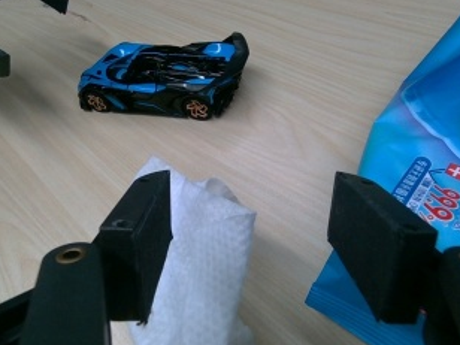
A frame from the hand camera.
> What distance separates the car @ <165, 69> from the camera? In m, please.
Around 0.247m.
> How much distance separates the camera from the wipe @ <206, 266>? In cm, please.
Around 13.5cm.
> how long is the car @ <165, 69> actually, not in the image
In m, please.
Around 0.134m.
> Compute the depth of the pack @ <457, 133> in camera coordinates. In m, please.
Around 0.134m.
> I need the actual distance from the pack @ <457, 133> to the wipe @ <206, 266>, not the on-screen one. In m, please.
Around 0.118m.
